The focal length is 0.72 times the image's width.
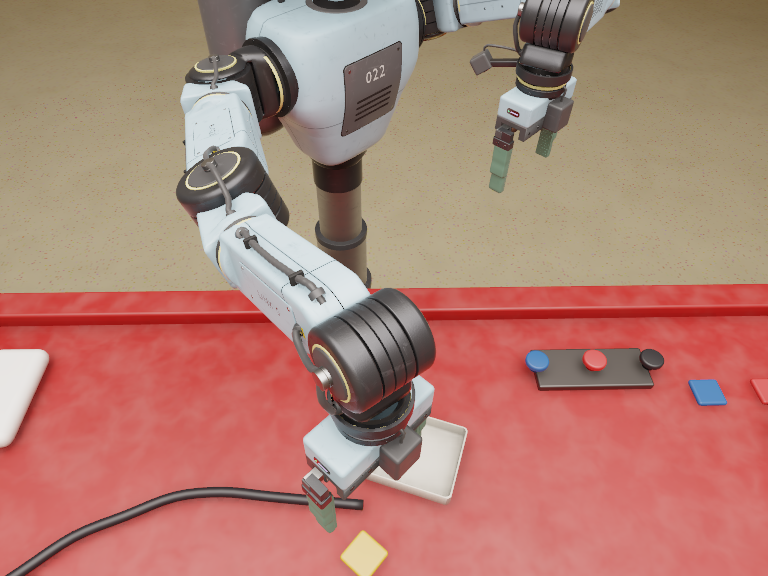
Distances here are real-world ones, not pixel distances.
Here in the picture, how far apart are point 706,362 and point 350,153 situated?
75.4cm

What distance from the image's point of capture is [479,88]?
3.715 metres

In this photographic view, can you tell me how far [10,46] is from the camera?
4.025m

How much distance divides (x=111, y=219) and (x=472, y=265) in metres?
1.802

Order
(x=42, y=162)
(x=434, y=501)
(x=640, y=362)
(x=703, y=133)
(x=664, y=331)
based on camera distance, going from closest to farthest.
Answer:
(x=434, y=501), (x=640, y=362), (x=664, y=331), (x=42, y=162), (x=703, y=133)

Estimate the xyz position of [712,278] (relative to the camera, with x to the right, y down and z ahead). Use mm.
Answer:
(1517, -44, 2567)

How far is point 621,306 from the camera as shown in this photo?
104.8 centimetres

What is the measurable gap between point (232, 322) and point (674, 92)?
12.269ft

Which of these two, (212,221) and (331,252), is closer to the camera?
(212,221)

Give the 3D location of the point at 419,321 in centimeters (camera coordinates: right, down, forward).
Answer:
(2.4, 2.3, 37.6)

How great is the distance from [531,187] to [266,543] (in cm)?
258.4

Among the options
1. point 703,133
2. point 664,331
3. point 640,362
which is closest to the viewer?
point 640,362

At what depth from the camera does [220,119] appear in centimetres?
70.3

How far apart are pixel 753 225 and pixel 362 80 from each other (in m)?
2.690

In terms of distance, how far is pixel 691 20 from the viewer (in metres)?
4.504

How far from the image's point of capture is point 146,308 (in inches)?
40.43

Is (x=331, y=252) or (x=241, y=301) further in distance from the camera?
(x=331, y=252)

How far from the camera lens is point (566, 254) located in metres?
2.660

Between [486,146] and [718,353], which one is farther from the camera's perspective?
[486,146]

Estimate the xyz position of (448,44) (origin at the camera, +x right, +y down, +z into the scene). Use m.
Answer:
(0.481, -1.817, 4.149)

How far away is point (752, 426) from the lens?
916 millimetres

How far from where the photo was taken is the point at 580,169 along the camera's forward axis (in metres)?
3.120

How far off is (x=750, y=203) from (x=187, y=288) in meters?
2.887
